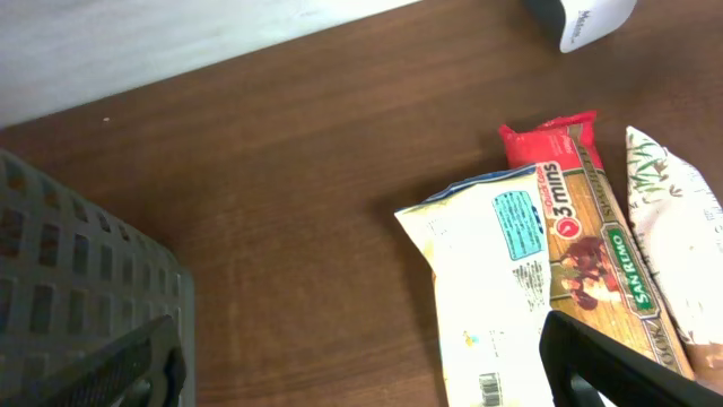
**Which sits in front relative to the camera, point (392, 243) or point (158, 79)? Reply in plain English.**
Looks like point (392, 243).

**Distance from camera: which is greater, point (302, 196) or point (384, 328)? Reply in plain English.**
My answer is point (302, 196).

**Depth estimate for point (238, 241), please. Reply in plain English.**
Roughly 40.0 centimeters.

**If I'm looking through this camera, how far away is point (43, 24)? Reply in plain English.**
I'd say 41.1 centimeters.

